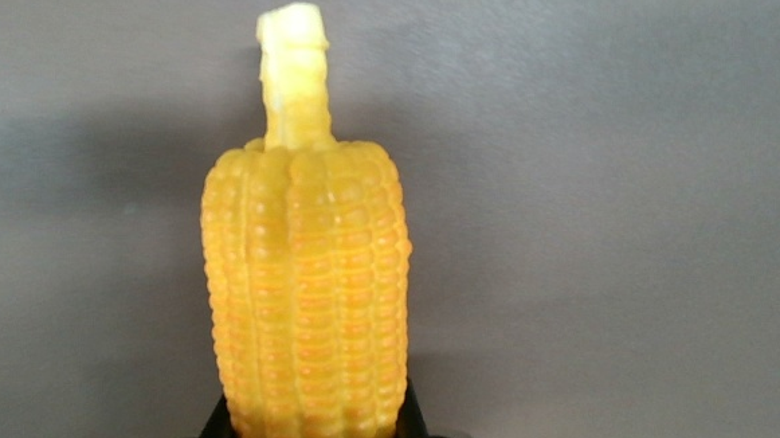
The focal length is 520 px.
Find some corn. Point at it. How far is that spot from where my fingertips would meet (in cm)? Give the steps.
Where the fingertips would meet: pixel (322, 401), depth ≈ 16.4 cm
Corn: pixel (304, 229), depth ≈ 11.2 cm
Forward = object depth − fingertip depth = 11.2 − 16.4 = -5.2 cm
Right of the fingertips ≈ 0.0 cm
Down from the fingertips ≈ -5.6 cm
Total distance = √(forward² + right² + down²) = √((-5.2)² + 0.0² + (-5.6)²) = 7.6 cm
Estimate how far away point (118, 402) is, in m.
0.169
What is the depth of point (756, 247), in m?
0.167
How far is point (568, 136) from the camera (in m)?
0.157
